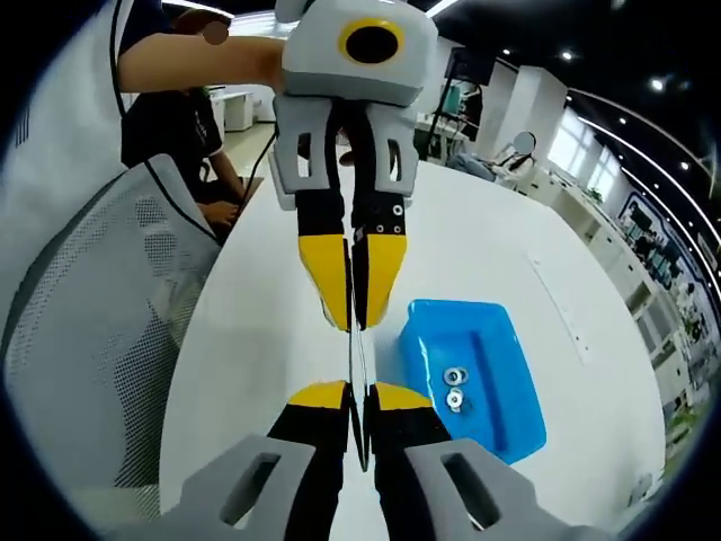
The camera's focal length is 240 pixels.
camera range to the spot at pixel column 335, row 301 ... 0.11 m.
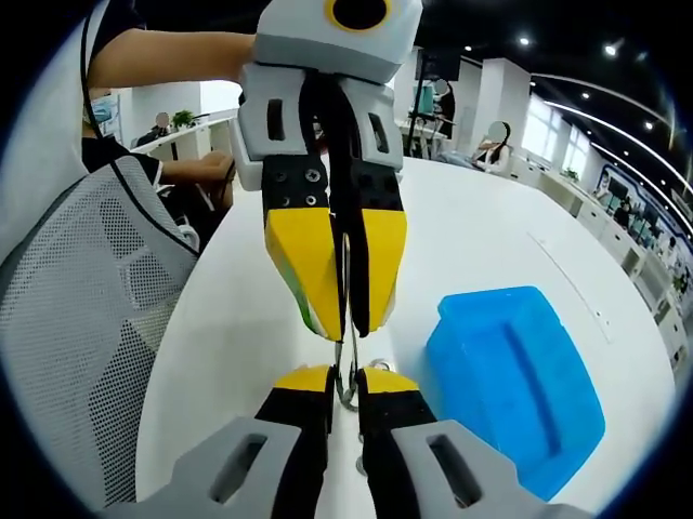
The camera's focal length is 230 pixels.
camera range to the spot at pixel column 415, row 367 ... 0.16 m.
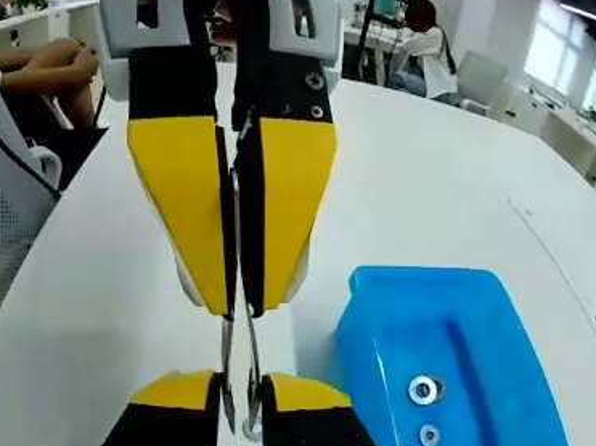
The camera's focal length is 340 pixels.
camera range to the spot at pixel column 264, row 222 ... 0.08 m.
